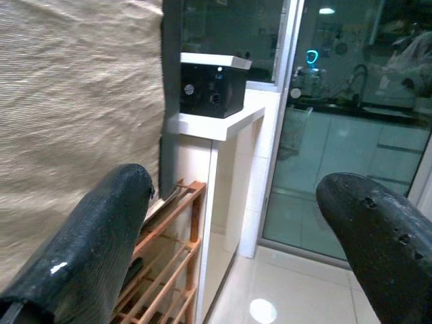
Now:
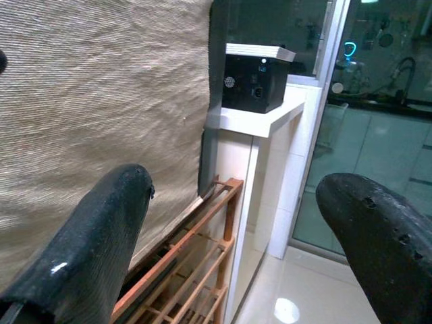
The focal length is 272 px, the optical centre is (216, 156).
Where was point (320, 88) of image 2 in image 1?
[279, 94]
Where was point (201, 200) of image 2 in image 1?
[162, 202]
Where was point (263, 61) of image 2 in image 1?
[219, 69]
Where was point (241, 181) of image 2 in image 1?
[204, 184]
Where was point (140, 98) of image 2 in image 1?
[91, 107]
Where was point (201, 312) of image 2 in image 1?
[171, 314]
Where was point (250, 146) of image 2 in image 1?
[210, 150]
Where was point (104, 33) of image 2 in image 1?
[50, 48]
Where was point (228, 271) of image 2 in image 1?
[196, 271]
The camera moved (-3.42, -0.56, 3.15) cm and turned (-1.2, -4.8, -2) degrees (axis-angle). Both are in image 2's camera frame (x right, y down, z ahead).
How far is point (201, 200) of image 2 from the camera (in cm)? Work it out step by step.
In image 1: (162, 202)
Lens distortion: small
Without the rotation = (162, 202) rotated by (1.2, 4.8, 2) degrees = (184, 194)
Shift in x = 184 - 201 = -17 px
Pixels from centre = 184 - 216 = -32 px
Depth = (focal length * move right - pixels from centre * move ahead) / shift = (272 * (-3.42) - (-32) * 3.15) / (-17) = (-930.24 - (-100.8)) / (-17) = -829.44 / (-17) = 48.8 cm
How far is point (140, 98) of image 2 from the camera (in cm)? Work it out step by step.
In image 1: (91, 107)
Lens distortion: small
Without the rotation = (91, 107) rotated by (1.2, 4.8, 2) degrees = (119, 99)
Shift in x = 119 - 140 = -21 px
Pixels from centre = 119 - 216 = -97 px
Depth = (focal length * move right - pixels from centre * move ahead) / shift = (272 * (-3.42) - (-97) * 3.15) / (-21) = (-930.24 - (-305.55)) / (-21) = -624.69 / (-21) = 29.7 cm
